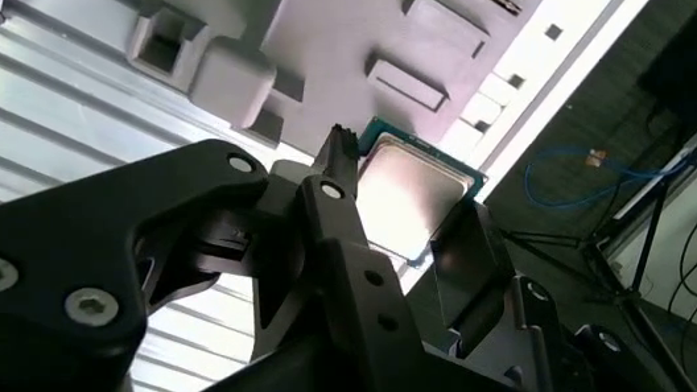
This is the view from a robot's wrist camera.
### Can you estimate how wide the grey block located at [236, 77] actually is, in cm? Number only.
2.9

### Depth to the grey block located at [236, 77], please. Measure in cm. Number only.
20.9

